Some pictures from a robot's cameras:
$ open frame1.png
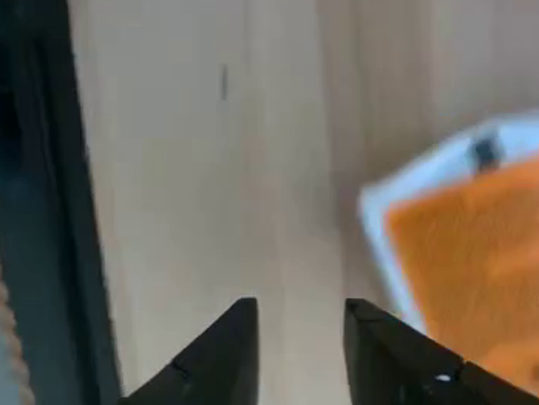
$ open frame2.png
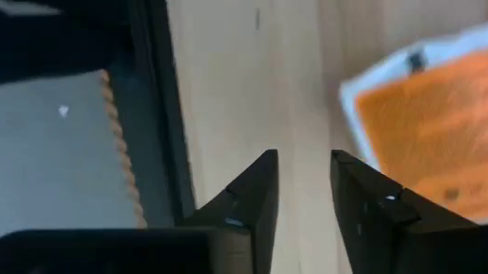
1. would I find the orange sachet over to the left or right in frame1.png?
Right
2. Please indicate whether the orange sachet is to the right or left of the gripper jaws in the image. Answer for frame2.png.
Right
